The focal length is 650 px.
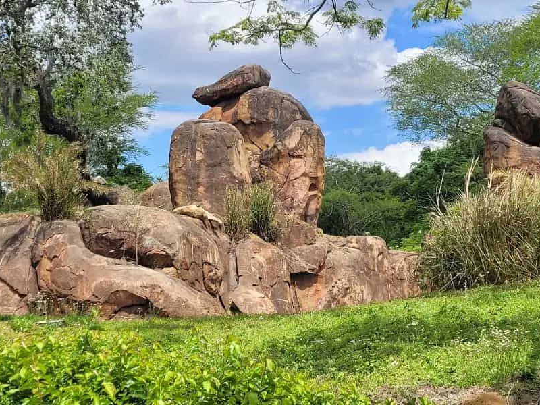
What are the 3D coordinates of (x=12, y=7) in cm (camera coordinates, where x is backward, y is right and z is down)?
(-1669, -664, -504)

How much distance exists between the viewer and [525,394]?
14.3ft

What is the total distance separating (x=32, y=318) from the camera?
8.40m

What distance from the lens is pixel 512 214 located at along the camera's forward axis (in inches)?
407

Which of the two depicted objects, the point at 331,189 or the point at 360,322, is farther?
the point at 331,189

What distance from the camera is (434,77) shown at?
31.6 meters

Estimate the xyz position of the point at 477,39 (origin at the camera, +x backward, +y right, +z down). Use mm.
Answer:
(-32416, 10260, -8060)

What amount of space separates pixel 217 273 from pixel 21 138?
1198cm

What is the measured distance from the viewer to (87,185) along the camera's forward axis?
1122cm

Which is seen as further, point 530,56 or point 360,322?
point 530,56

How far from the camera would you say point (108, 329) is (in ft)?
24.5

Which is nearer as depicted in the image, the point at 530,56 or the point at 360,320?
the point at 360,320

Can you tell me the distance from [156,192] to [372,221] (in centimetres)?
1366

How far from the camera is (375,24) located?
372 inches

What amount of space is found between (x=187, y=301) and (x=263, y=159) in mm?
8850

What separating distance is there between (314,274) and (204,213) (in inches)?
103

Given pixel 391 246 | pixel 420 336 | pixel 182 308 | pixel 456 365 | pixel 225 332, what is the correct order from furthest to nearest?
1. pixel 391 246
2. pixel 182 308
3. pixel 225 332
4. pixel 420 336
5. pixel 456 365

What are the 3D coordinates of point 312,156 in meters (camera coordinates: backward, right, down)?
(-17.48, 1.15, -1.22)

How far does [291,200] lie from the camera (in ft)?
57.2

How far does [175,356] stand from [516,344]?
307 centimetres

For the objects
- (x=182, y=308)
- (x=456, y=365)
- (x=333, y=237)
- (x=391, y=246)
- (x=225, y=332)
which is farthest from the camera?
(x=391, y=246)

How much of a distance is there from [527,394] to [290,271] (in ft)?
28.0

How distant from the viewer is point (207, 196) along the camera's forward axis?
48.3 feet
